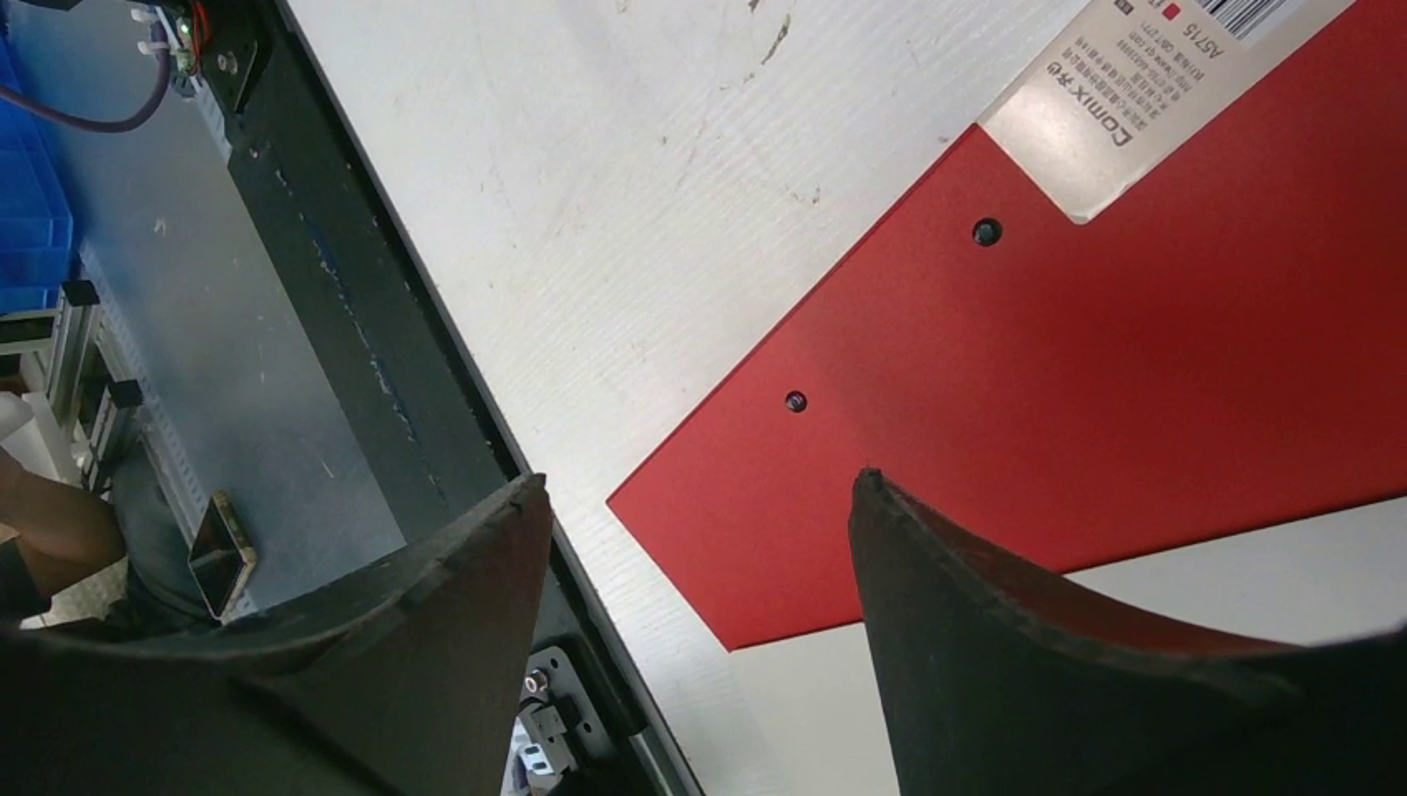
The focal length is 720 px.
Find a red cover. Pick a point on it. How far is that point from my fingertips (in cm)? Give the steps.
Where the fingertips would meet: at (698, 490), depth ≈ 14.9 cm
Red cover: at (1115, 380), depth ≈ 19.9 cm
Ahead = object depth - fingertip depth = 19.9 - 14.9 = 5.0 cm
Right of the fingertips ≈ 11.6 cm
Down from the fingertips ≈ -2.5 cm
Total distance = √(ahead² + right² + down²) = √(5.0² + 11.6² + (-2.5)²) = 12.9 cm
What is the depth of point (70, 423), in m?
0.896
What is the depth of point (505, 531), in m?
0.116
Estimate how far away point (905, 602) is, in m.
0.108
